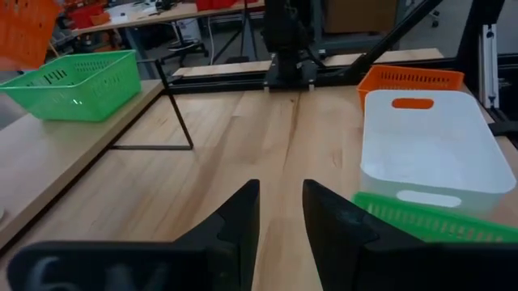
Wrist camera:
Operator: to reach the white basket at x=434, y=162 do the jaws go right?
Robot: yes
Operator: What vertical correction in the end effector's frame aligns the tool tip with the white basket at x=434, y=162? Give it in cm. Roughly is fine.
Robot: 10 cm down
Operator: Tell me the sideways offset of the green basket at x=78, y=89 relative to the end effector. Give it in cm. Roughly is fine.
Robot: 22 cm to the left
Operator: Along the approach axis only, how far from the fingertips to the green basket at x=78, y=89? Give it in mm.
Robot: ~210 mm
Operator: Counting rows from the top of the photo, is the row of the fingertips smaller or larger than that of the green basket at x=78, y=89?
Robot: larger
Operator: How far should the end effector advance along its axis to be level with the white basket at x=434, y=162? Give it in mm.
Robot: ~261 mm
